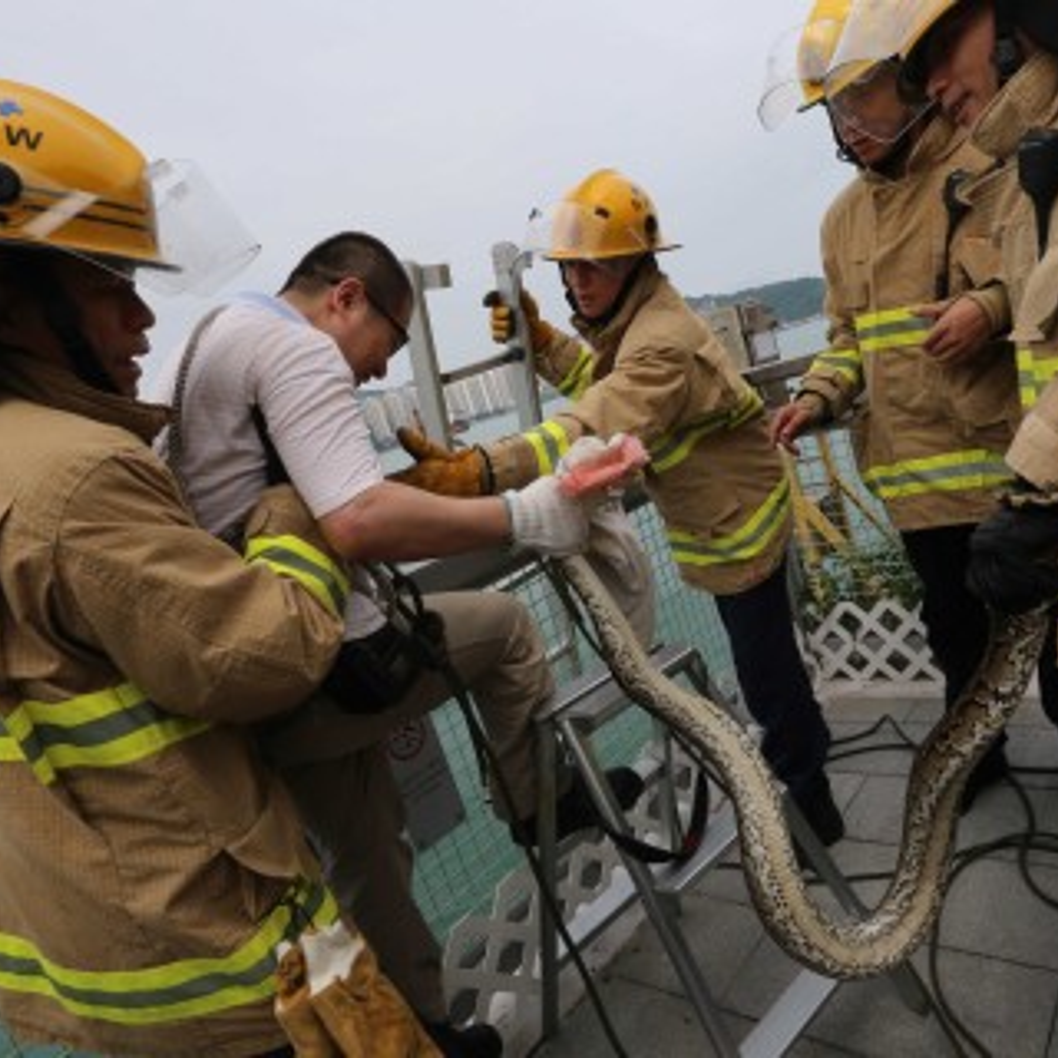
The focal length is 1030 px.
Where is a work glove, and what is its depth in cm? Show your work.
Position in the image: (1023, 553)
Edge pixels: (993, 606), (1053, 504)
Apparent size = sqrt((1053 - 993)**2 + (606 - 504)**2) = 118 px
True size ~ 13.5 cm
Distance = focal length * true size / apparent size = 1030 * 13.5 / 118 = 117.8 cm
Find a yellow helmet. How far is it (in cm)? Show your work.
Position in the image: (600, 223)
Edge pixels: (530, 236), (656, 213)
Apparent size = sqrt((656 - 530)**2 + (236 - 213)**2) = 128 px
True size ~ 27.4 cm
Distance = focal length * true size / apparent size = 1030 * 27.4 / 128 = 220.5 cm
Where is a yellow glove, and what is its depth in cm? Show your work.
Position in the image: (444, 467)
Edge pixels: (398, 438), (494, 484)
Apparent size = sqrt((494 - 398)**2 + (484 - 438)**2) = 106 px
True size ~ 18.2 cm
Distance = focal length * true size / apparent size = 1030 * 18.2 / 106 = 176.8 cm
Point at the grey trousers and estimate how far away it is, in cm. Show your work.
Position in the image: (368, 785)
Edge pixels: (348, 917), (490, 593)
Apparent size = sqrt((490 - 348)**2 + (917 - 593)**2) = 354 px
True size ~ 59.1 cm
Distance = focal length * true size / apparent size = 1030 * 59.1 / 354 = 172.0 cm
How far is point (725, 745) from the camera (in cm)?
165.2
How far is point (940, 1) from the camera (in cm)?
146.2
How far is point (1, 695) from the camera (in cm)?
114.8
